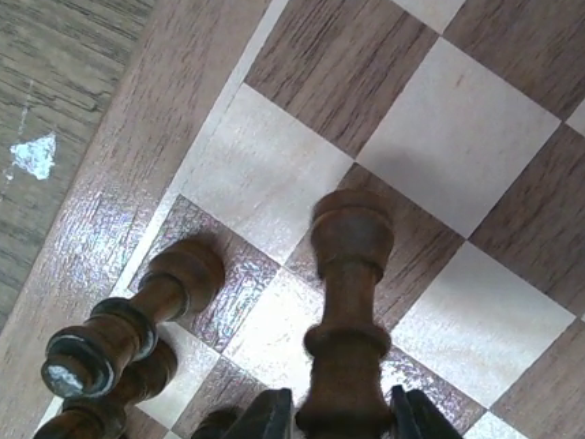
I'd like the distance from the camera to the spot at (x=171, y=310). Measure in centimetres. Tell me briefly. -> The distance from the camera to the spot at (x=171, y=310) is 11.5 cm.
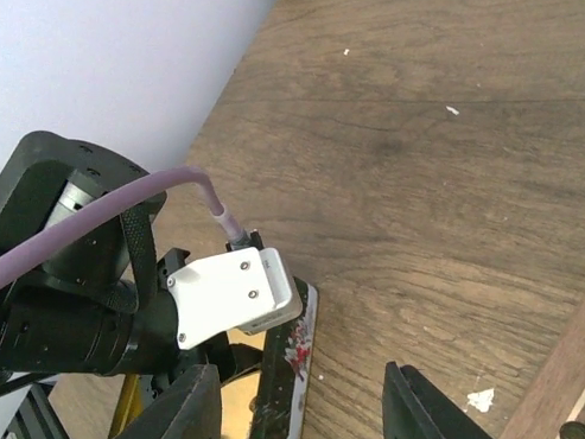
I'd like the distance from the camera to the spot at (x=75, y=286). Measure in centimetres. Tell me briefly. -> The distance from the camera to the spot at (x=75, y=286) is 22.7 cm.
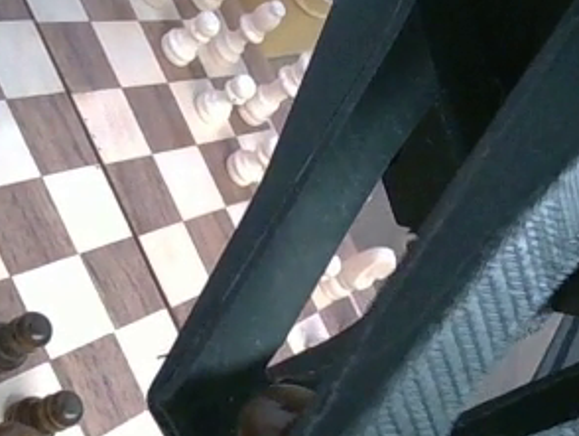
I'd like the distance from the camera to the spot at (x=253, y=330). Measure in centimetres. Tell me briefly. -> The distance from the camera to the spot at (x=253, y=330) is 9.4 cm.
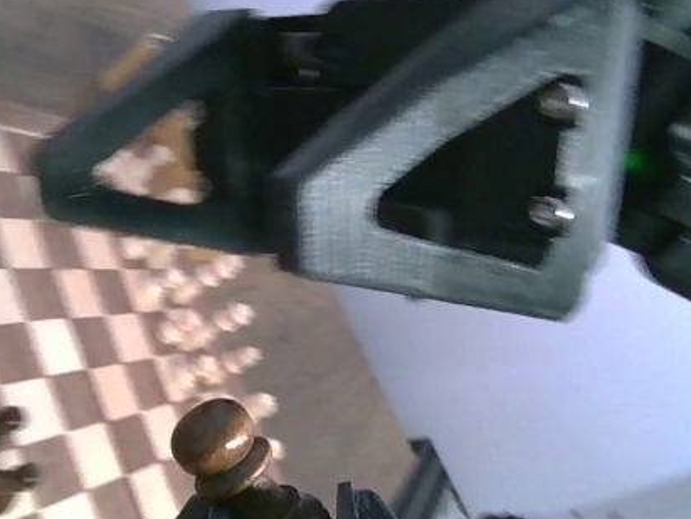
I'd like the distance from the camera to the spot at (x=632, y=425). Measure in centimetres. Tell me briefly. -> The distance from the camera to the spot at (x=632, y=425) is 74.9 cm.
